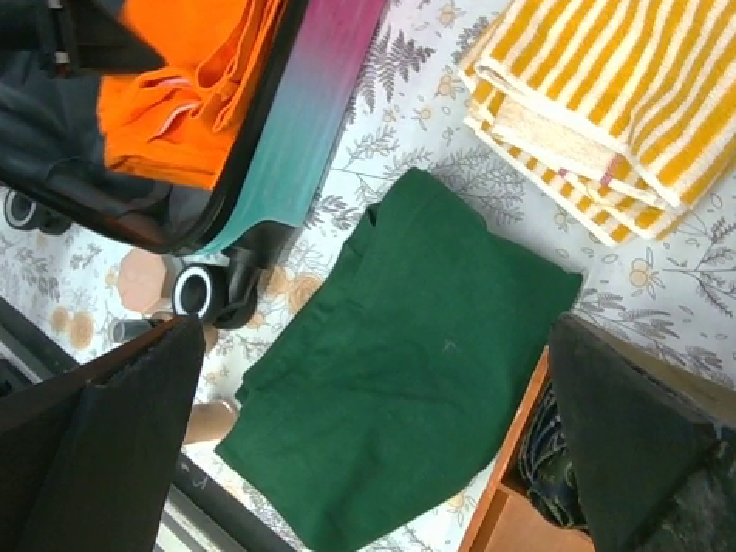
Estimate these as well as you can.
Query: Can you tell how far the point at x=439, y=136 is from the camera in centimeters? Answer in a sentence.
Result: The camera is 46.3 centimetres from the point at x=439, y=136.
Query: Checking: how far is the point at x=596, y=144 from the point at x=439, y=136 in centimeters? Tell me briefly.
Result: About 12.5 centimetres.
Query: Estimate the distance from the camera to the point at x=526, y=143. Answer in centimeters. Tell me briefly.
Result: Close to 40.5 centimetres.
Query: Distance of the point at x=611, y=254 from the lens in centimeters? Tell me briefly.
Result: 39.1 centimetres, roughly.
Query: The point at x=705, y=112 is it farther from camera than the point at x=6, y=173? Return a boolean.
Result: false
Query: Estimate depth: the point at x=596, y=144. Answer in centimeters. Tell me briefly.
Result: Around 37.9 centimetres.
Query: Estimate the true distance between the point at x=526, y=143 and the point at x=705, y=112. Answer in centimeters. Tell me briefly.
Result: approx 12.1 centimetres
